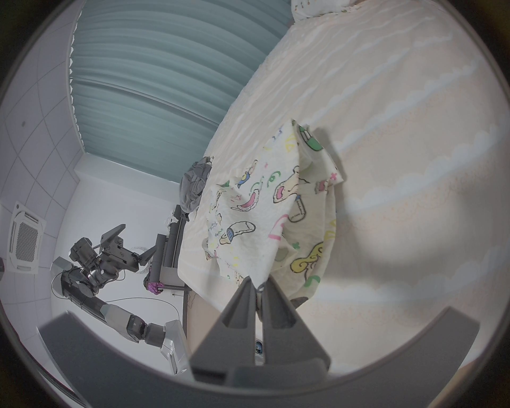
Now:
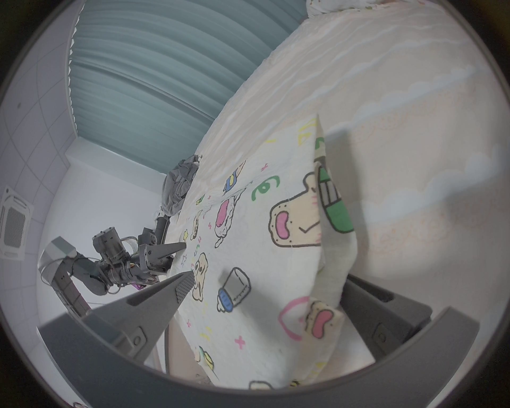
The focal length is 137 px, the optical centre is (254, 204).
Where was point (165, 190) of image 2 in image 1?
[182, 189]
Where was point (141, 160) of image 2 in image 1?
[150, 170]
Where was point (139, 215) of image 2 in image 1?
[152, 223]
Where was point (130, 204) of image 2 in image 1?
[142, 213]
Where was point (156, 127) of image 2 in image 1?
[163, 137]
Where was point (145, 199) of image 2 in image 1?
[157, 207]
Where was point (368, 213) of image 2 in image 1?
[337, 145]
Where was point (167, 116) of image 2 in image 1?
[173, 125]
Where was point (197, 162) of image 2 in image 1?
[209, 162]
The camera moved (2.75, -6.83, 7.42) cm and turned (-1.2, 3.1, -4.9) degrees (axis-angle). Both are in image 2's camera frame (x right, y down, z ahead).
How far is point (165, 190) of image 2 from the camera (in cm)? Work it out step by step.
Match in image 1: (182, 189)
Lens distortion: too large to triangulate
Estimated depth ≈ 71.8 cm
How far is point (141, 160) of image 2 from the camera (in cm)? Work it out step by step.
Match in image 1: (150, 170)
Lens distortion: too large to triangulate
Estimated depth ≈ 202.1 cm
